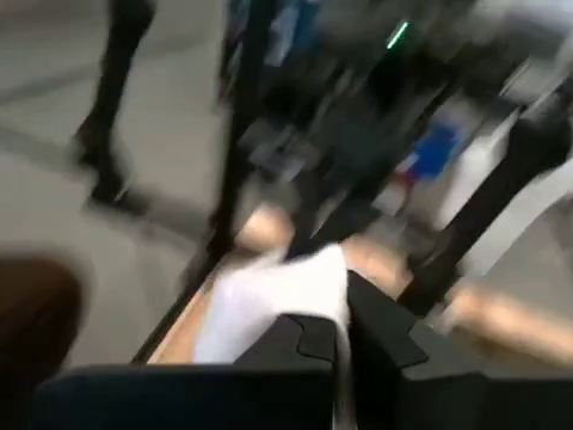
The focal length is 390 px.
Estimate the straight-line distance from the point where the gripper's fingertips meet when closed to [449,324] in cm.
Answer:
65.5

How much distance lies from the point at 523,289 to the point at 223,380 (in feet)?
7.478

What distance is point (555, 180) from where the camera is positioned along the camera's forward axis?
1486mm

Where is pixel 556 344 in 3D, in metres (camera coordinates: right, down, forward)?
(0.513, 0.246, 0.704)

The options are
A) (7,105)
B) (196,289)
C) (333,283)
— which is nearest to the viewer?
(333,283)

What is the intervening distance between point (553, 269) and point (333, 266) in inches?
99.01

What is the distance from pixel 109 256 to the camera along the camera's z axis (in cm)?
166.0

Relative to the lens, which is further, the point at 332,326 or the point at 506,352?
the point at 506,352

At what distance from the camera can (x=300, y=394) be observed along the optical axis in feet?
0.114

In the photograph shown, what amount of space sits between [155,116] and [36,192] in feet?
3.112

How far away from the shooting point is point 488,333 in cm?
68.5

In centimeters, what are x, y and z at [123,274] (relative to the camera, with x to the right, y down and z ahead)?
(-66.5, 24.2, 160.2)

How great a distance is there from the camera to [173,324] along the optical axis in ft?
1.958

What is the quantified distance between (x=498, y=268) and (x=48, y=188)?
2335 mm

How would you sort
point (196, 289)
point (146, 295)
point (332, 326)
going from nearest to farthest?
point (332, 326) < point (196, 289) < point (146, 295)

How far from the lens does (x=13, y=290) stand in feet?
2.237

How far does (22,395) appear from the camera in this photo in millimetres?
745

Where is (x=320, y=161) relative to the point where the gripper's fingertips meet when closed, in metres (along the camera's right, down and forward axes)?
(0.011, -0.060, 0.188)

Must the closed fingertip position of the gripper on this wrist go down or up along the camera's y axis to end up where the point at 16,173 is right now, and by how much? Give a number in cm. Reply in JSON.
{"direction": "up", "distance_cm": 22.2}

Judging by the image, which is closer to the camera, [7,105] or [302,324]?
[302,324]

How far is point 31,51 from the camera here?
305.6 cm

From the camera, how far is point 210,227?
0.748m

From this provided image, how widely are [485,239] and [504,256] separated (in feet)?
1.380

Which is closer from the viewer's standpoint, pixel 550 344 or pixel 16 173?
pixel 550 344

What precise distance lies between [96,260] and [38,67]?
206.9cm

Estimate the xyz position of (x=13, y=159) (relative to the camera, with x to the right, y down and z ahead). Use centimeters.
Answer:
(-140.3, -28.6, 202.9)

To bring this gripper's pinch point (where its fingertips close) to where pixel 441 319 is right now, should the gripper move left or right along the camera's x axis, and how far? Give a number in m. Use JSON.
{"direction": "right", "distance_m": 0.264}
